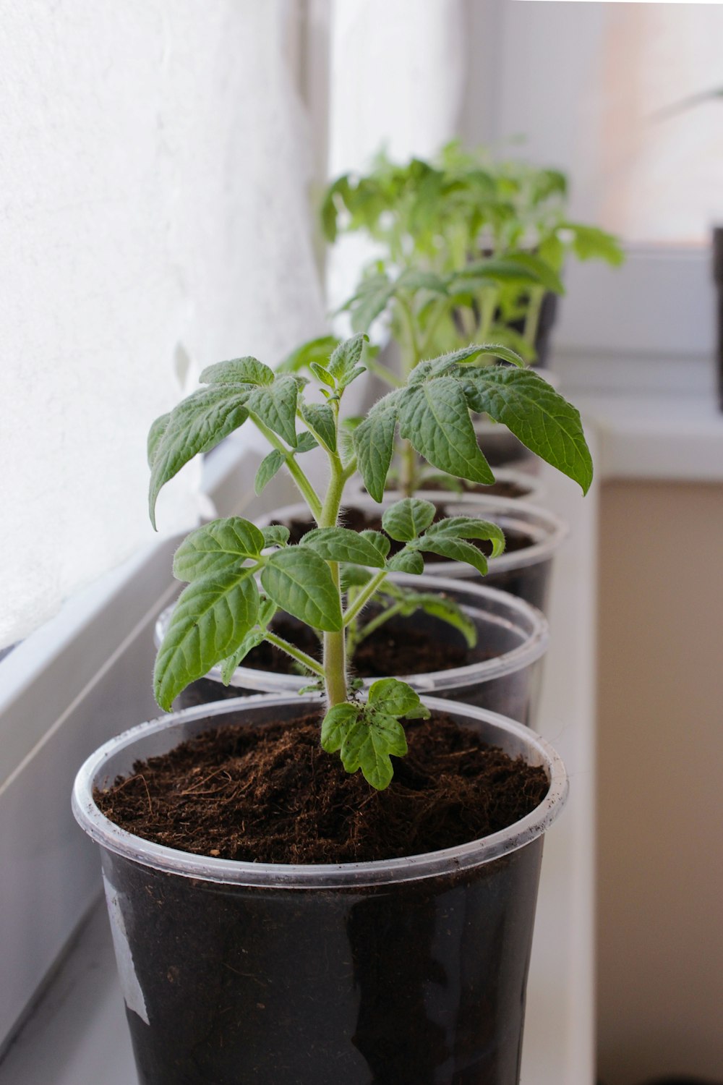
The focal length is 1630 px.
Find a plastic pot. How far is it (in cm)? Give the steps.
Location: (467, 683)
Edge pixels: (158, 644), (545, 644)
Size in the image = 545 − 158 = 387 px
Real size ≈ 9.9 cm
Depth = focal length × real size / size in the image = 1630 × 9.9 / 387 = 41.7 cm
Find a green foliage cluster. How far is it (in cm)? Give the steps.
Location: (334, 551)
Edge pixels: (168, 707), (484, 346)
Size in the image = √((484 − 168)² + (707 − 346)²) = 480 px
Real size ≈ 8.8 cm
Depth = focal length × real size / size in the image = 1630 × 8.8 / 480 = 29.9 cm
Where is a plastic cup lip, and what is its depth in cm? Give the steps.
Location: (316, 870)
Edge pixels: (77, 814), (562, 805)
Size in the image = √((562 − 77)² + (814 − 805)²) = 485 px
Real size ≈ 8.9 cm
Depth = focal length × real size / size in the image = 1630 × 8.9 / 485 = 29.9 cm
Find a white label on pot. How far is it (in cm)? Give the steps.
Location: (123, 955)
Edge pixels: (104, 874), (145, 1023)
Size in the image = √((145 − 104)² + (1023 − 874)²) = 155 px
Real size ≈ 3.0 cm
Depth = focal length × real size / size in the image = 1630 × 3.0 / 155 = 31.5 cm
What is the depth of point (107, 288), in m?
0.388
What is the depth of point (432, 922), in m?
0.299
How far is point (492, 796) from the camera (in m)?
0.325
